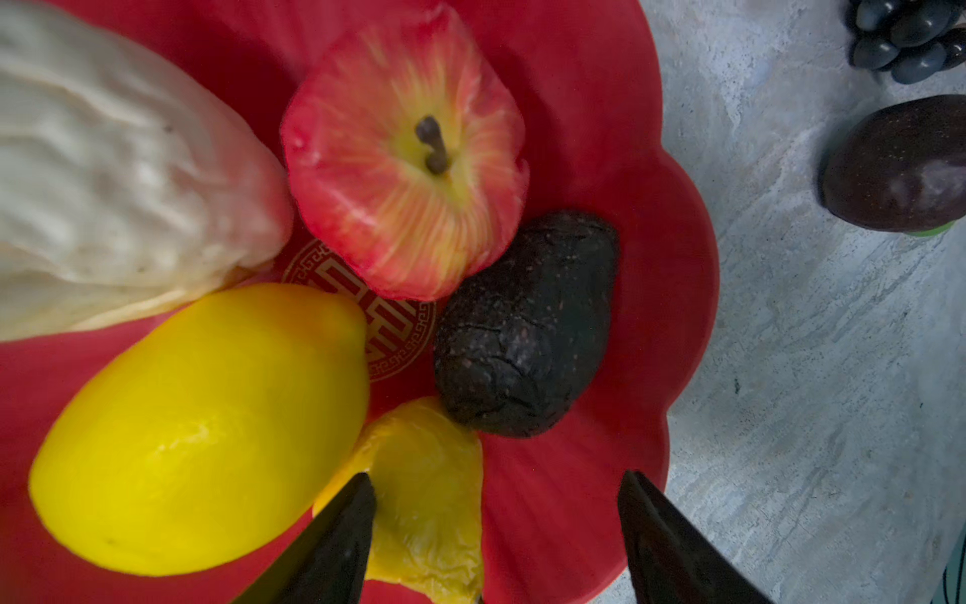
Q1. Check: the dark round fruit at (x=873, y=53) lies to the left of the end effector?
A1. no

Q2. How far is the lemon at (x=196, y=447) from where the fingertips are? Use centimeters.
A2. 7.2 cm, roughly.

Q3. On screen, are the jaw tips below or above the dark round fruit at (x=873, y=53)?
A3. The jaw tips appear below the dark round fruit at (x=873, y=53) in the camera image.

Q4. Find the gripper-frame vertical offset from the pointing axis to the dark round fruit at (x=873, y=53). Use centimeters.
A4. Move 11.6 cm up.

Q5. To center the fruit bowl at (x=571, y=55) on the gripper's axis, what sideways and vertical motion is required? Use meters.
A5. It's 0.027 m right and 0.104 m up.

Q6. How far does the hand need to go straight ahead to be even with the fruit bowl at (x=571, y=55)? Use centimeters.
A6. 7.3 cm along the approach axis.

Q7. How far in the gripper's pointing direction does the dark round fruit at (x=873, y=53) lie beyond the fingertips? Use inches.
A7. That'd be 6.1 in.

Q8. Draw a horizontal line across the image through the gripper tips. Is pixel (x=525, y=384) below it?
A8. No.

